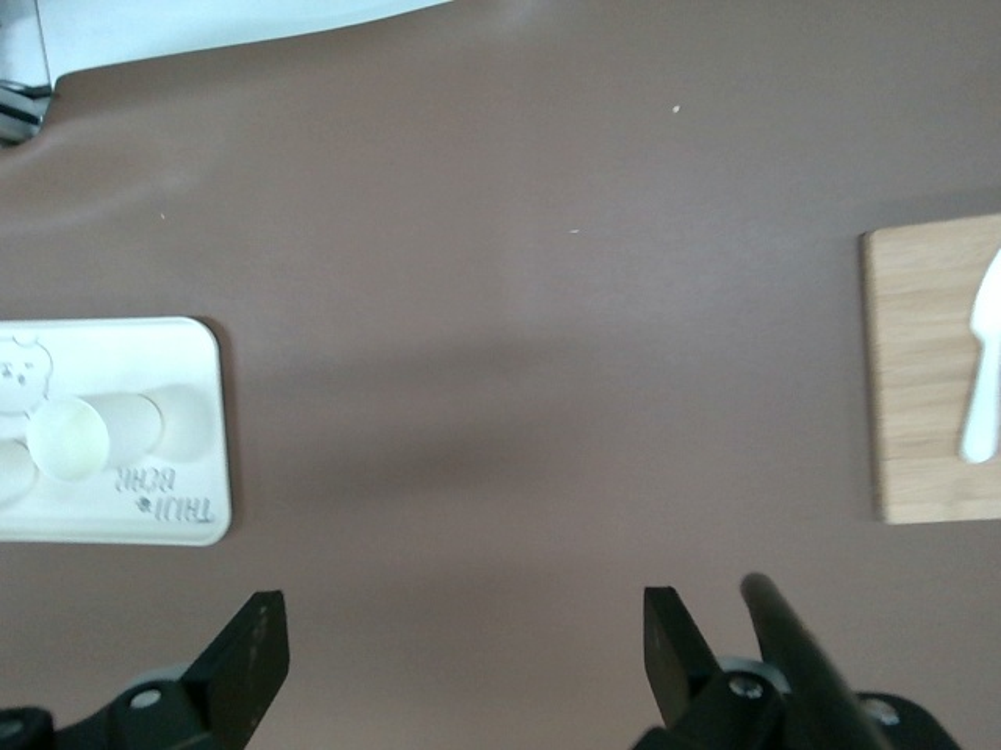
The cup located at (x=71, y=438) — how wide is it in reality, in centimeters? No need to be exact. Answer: About 6 centimeters
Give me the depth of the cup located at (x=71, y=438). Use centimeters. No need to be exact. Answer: About 51 centimeters
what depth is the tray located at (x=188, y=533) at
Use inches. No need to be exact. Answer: About 23 inches
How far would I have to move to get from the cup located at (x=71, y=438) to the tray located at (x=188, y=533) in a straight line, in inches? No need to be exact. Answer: About 6 inches
